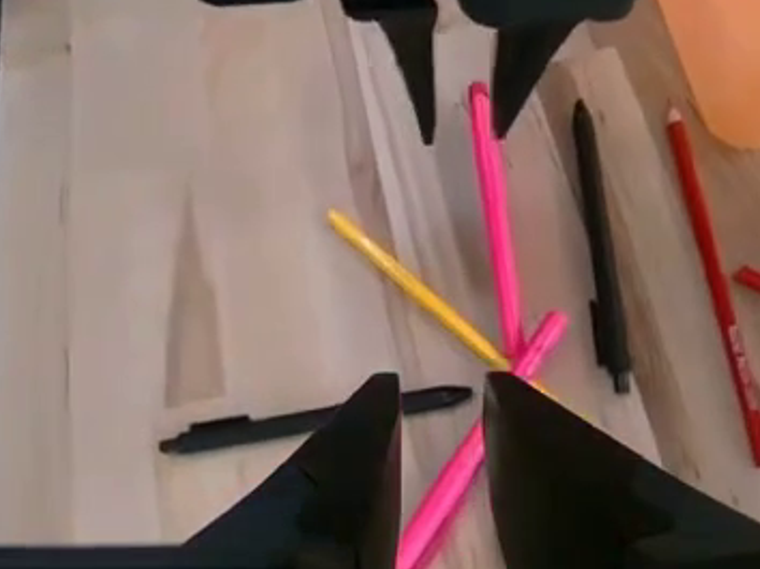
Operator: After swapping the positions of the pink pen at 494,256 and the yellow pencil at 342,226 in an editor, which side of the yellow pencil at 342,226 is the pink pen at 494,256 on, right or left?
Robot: Left.
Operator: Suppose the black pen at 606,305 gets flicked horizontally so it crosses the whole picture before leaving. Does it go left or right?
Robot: Left.
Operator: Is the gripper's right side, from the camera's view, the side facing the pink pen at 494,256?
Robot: Yes.
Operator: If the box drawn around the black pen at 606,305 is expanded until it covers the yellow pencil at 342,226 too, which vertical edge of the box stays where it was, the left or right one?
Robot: Right.
